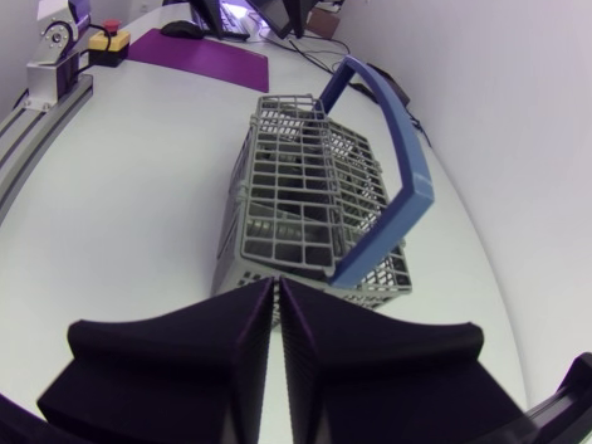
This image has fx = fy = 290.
### Where along the depth axis is the point at 208,174, counting from the camera?
[A] 36.3 cm [B] 87.0 cm [C] 134.6 cm [D] 56.2 cm
A

### Depth of the point at 456,140 from the viewer?
[A] 74.3 cm [B] 141.2 cm
A

### Roughly how far is the point at 67,281 from the point at 208,174 in the actual scene?
[A] 22.5 cm [B] 6.8 cm [C] 40.7 cm [D] 12.4 cm
A

### I need to know: is the point at 225,101 nearer the camera than the point at 170,121 is?
[A] No [B] Yes
A

### how far away is the point at 504,140 from the point at 133,386
[A] 45.0 cm [B] 82.5 cm [C] 24.6 cm
B

